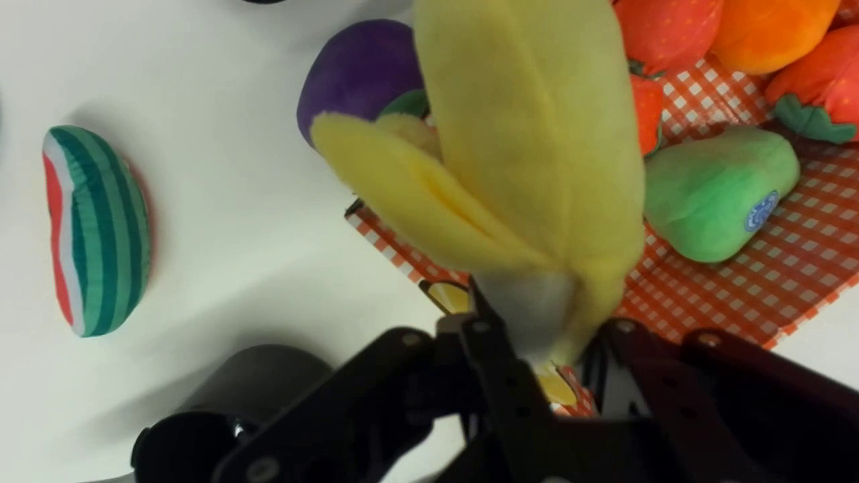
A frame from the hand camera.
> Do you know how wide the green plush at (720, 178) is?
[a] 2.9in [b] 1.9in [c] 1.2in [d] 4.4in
[a]
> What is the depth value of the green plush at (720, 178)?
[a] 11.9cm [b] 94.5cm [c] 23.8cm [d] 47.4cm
[c]
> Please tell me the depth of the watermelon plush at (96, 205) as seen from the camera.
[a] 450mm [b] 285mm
[b]
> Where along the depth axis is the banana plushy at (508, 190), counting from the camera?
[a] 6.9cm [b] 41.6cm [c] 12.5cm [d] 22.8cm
[c]
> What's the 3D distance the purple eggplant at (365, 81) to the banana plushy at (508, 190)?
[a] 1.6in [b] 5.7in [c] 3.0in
[b]
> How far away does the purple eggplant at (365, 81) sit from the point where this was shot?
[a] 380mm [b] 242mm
[b]
